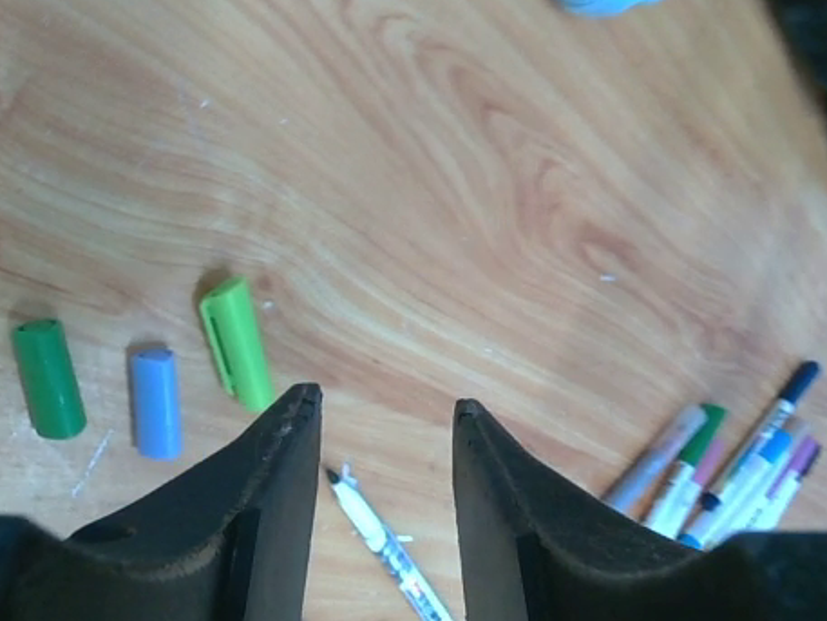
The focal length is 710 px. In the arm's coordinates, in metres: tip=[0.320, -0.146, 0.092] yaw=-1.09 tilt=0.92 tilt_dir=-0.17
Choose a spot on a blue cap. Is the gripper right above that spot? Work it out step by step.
Blue cap: pixel (152, 366)
Going straight down, the gripper lands at: (224, 343)
Gap right in the image ≈ -0.022 m
Gap up in the image ≈ -0.003 m
Image right, in the arm's axes = (cos(yaw), sin(yaw)) = (cos(-1.09), sin(-1.09)) = (0.462, -0.887)
Image up, in the arm's axes = (-sin(yaw), cos(yaw)) = (0.887, 0.462)
Move = gap right × image right + gap up × image up = -0.022 × (0.462, -0.887) + (-0.003) × (0.887, 0.462) = (-0.013, 0.018) m
Goal = tip + move = (0.320, -0.146) + (-0.013, 0.018) = (0.307, -0.128) m
Distance to move = √((-0.013)² + 0.018²) = 0.022 m
Lined up (within 0.02 m)? 0.022 ≥ 0.02, so no
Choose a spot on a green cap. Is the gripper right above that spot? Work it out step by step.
Green cap: pixel (225, 308)
Going straight down, the gripper lands at: (224, 343)
Gap right in the image ≈ 0.000 m
Gap up in the image ≈ 0.010 m
Image right, in the arm's axes = (cos(yaw), sin(yaw)) = (cos(-1.09), sin(-1.09)) = (0.462, -0.887)
Image up, in the arm's axes = (-sin(yaw), cos(yaw)) = (0.887, 0.462)
Move = gap right × image right + gap up × image up = 0.000 × (0.462, -0.887) + 0.010 × (0.887, 0.462) = (0.009, 0.005) m
Goal = tip + move = (0.320, -0.146) + (0.009, 0.005) = (0.329, -0.141) m
Distance to move = √(0.009² + 0.005²) = 0.010 m
Lined up (within 0.02 m)? 0.010 < 0.02, so yes
